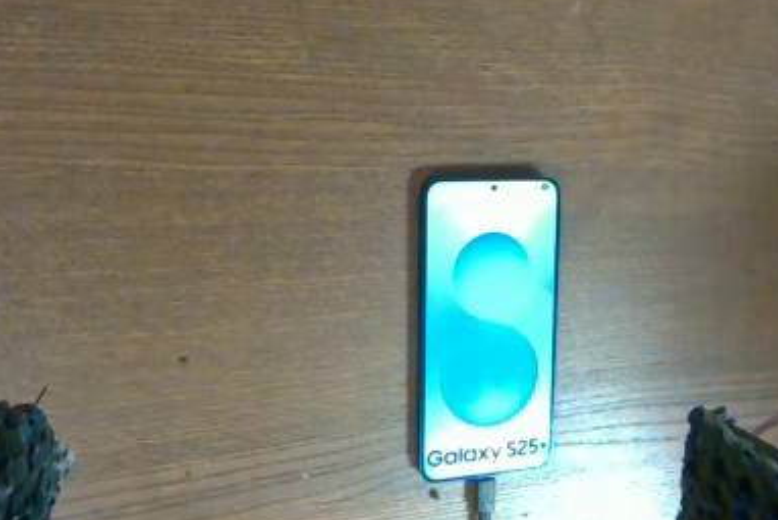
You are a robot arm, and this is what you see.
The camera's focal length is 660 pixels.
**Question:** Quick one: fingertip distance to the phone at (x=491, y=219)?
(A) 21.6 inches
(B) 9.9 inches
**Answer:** B

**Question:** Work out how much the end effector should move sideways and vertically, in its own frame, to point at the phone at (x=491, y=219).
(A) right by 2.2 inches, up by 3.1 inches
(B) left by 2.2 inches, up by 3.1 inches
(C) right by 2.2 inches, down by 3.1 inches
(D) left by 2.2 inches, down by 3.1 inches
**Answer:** C

